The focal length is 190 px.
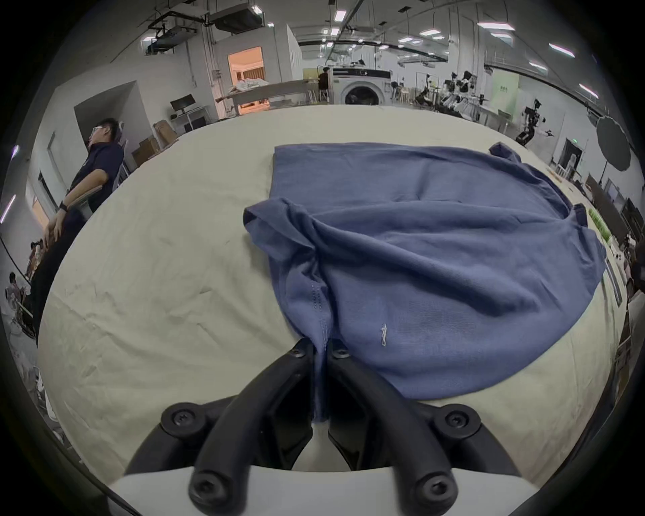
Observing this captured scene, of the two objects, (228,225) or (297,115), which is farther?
(297,115)

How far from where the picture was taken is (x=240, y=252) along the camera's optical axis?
143mm

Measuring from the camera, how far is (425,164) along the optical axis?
231 millimetres

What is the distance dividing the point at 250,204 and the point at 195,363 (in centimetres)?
15.0

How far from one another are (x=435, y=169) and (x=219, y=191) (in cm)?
31.1

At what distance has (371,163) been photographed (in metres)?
0.248

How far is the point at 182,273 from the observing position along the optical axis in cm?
12.9

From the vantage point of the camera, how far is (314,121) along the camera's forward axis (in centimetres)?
41.1

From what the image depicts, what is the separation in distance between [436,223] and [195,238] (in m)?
0.247

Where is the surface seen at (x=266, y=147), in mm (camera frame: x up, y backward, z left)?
(195, -288, 100)

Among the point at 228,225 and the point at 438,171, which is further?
the point at 438,171

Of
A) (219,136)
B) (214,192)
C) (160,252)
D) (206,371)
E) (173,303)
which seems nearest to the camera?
(206,371)

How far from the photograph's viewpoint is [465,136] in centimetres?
39.2

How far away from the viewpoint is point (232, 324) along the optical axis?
0.355ft

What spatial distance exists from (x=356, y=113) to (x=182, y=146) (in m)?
0.575

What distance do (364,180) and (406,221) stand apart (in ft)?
0.278

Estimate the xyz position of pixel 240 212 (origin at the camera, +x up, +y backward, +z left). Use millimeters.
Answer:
(44, -170, 80)

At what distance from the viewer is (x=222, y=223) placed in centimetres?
16.2

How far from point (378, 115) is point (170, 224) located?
606mm

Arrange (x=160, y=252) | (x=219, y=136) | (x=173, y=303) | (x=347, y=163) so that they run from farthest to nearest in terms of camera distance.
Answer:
(x=219, y=136)
(x=347, y=163)
(x=160, y=252)
(x=173, y=303)

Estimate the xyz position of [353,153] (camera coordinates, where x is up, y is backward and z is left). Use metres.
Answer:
(0.145, -0.236, -0.043)

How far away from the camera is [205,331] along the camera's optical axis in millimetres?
105
